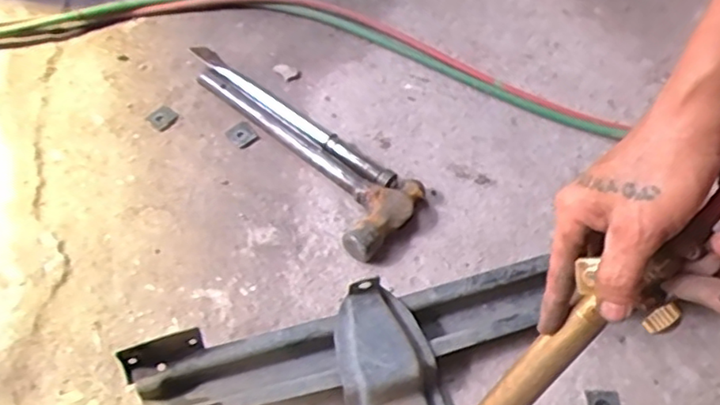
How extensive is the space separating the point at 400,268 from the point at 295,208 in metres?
0.15

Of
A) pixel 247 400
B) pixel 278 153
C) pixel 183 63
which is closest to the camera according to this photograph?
pixel 247 400

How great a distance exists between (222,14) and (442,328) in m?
0.56

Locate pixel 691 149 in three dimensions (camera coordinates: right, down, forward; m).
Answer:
(0.174, -0.028, 0.331)

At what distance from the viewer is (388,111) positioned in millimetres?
846

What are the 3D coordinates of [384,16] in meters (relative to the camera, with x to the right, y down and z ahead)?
(0.038, -0.281, 0.949)

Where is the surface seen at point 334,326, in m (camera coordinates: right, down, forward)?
(-0.026, 0.124, 0.630)

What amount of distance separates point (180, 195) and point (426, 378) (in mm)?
368

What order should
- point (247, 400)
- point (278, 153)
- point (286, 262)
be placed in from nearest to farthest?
point (247, 400)
point (286, 262)
point (278, 153)

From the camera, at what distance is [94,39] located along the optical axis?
0.91 metres

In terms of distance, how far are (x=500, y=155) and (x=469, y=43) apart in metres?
0.20

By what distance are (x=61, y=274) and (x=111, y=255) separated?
0.06 meters

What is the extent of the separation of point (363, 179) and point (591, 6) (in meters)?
0.48

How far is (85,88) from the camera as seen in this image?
851 mm

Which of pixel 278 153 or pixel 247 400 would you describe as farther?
pixel 278 153

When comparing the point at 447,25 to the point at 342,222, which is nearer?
the point at 342,222

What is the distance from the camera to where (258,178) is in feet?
2.58

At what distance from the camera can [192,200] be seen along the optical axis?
30.19 inches

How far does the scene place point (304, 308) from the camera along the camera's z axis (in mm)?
687

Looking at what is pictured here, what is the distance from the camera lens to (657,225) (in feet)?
1.11

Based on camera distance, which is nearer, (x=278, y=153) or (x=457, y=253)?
(x=457, y=253)

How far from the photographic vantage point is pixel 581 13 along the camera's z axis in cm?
93.9

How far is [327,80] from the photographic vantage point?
34.04 inches
